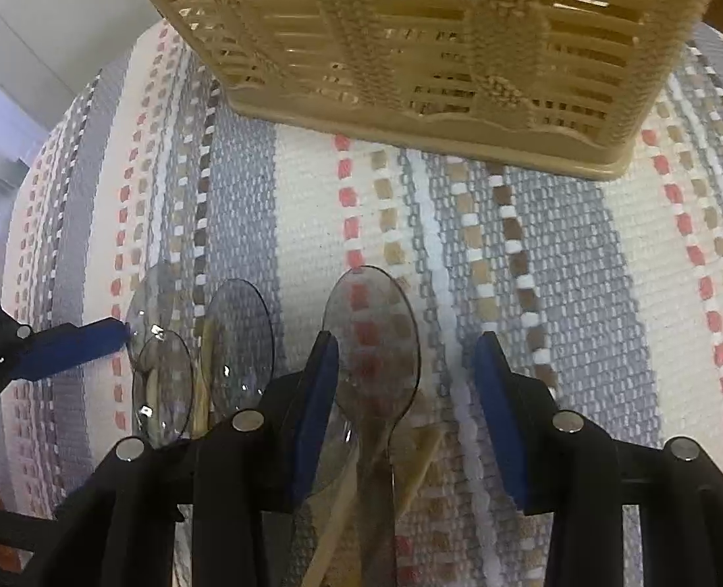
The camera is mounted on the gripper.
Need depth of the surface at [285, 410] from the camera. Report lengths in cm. 9.0 centimeters.
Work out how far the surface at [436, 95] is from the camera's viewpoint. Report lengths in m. 0.126 meters.
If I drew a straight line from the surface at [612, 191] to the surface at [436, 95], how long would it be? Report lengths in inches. 3.2 inches.
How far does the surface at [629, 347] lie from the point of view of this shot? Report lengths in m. 0.125 meters.
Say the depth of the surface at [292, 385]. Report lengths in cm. 9.9 centimeters.
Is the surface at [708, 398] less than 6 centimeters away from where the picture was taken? No.
